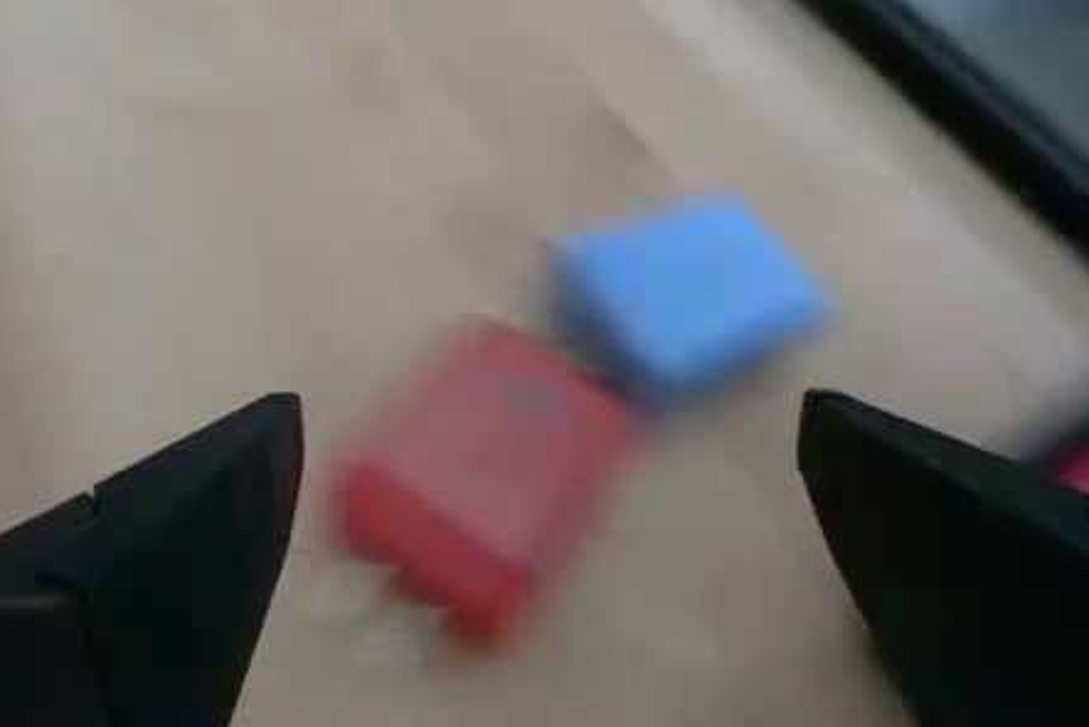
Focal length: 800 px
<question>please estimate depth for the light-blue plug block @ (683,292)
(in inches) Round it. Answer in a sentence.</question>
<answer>From where the picture was taken, the light-blue plug block @ (683,292) is about 8 inches away.</answer>
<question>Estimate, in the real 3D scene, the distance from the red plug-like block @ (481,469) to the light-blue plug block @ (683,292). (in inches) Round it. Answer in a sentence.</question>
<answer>In the real scene, the red plug-like block @ (481,469) and the light-blue plug block @ (683,292) are separated by 3 inches, point to point.</answer>
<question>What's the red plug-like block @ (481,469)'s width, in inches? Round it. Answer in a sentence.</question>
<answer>The width of the red plug-like block @ (481,469) is 2 inches.</answer>
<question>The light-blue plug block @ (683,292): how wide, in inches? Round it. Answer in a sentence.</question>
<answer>The light-blue plug block @ (683,292) is approximately 2 inches in width.</answer>
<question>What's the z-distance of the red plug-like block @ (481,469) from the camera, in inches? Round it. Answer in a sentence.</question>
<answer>The photo places the red plug-like block @ (481,469) at a depth of 6 inches.</answer>
